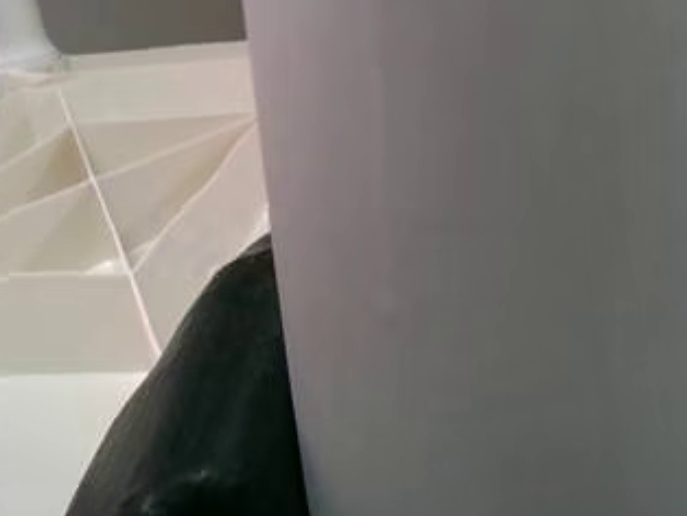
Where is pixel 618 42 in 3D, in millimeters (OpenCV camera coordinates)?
(16, -13, 50)

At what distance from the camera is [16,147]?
1.419 feet

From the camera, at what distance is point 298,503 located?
66 mm

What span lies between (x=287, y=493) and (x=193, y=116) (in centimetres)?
38.4

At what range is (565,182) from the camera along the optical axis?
51 millimetres

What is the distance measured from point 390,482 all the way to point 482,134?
0.02 m

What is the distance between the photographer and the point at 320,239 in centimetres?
5.8

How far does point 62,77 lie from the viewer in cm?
50.8

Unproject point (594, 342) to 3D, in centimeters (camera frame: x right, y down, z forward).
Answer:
(1.5, 0.5, 5.4)

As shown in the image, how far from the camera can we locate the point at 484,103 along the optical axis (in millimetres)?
51

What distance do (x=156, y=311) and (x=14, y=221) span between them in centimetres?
10.1

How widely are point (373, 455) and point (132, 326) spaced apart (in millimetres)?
222

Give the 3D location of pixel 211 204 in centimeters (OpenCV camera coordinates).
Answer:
(-4.7, -2.0, 32.5)

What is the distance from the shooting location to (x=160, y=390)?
0.217 ft

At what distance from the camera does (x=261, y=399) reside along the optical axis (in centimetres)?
6.4

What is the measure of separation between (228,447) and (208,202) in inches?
10.66

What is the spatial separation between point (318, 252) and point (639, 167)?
21 millimetres

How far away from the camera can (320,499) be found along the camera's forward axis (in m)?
0.07
